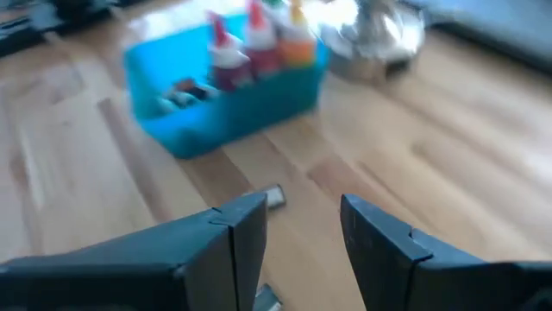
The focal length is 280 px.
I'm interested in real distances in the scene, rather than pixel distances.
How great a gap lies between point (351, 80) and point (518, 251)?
8.93 inches

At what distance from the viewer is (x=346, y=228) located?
98 mm

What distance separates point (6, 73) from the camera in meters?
0.408

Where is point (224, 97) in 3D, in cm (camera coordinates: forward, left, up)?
(24.1, 4.9, 5.1)

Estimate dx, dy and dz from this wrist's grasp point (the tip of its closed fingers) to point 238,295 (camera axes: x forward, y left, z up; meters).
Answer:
(-0.045, 0.021, -0.013)

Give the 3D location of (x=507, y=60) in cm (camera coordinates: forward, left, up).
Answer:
(33.3, -27.0, 11.4)

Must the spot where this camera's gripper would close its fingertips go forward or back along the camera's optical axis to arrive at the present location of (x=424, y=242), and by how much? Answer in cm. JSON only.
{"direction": "back", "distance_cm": 4.2}

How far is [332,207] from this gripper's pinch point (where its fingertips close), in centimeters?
14.1

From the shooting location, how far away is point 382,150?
27.4 cm

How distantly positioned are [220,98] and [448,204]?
214 mm

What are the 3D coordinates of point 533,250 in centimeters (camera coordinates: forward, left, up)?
(21.0, -18.9, -7.1)

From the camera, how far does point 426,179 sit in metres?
0.251

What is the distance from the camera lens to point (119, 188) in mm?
274

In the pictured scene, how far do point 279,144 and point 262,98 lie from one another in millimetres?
52

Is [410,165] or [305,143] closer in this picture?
[410,165]

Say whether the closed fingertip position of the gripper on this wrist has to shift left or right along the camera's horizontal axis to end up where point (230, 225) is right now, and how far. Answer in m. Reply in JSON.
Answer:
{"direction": "left", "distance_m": 0.023}

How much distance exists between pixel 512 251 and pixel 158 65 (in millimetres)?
375

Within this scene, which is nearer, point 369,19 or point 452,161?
point 452,161

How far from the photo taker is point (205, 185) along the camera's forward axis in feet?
0.877

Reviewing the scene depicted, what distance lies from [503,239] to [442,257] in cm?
21.3

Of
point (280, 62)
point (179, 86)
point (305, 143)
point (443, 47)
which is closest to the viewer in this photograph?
point (280, 62)

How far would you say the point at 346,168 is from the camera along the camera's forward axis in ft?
0.870

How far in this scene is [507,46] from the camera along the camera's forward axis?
32.6 centimetres

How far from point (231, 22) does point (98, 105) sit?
0.647ft

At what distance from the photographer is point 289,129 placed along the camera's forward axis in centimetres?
30.0

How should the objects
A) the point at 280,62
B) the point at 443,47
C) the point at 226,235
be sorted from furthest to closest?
the point at 443,47, the point at 280,62, the point at 226,235
